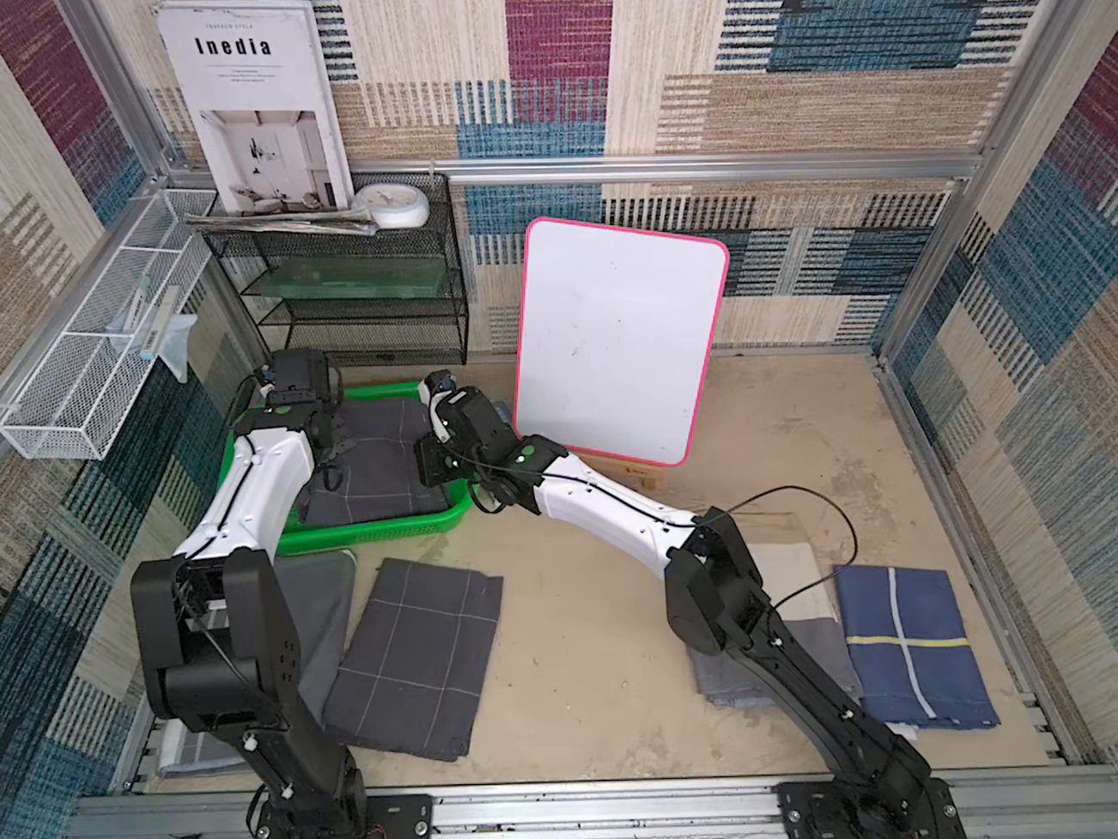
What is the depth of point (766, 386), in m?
1.193
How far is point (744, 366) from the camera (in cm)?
121.6
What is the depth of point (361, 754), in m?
0.807
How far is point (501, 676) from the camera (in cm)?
86.5
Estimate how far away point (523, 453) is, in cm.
75.1
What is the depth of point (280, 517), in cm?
57.5
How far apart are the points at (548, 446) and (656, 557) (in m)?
0.189
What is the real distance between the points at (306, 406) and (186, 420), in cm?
47.3
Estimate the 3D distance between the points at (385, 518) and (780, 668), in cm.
55.5
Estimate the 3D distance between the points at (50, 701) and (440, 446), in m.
0.521
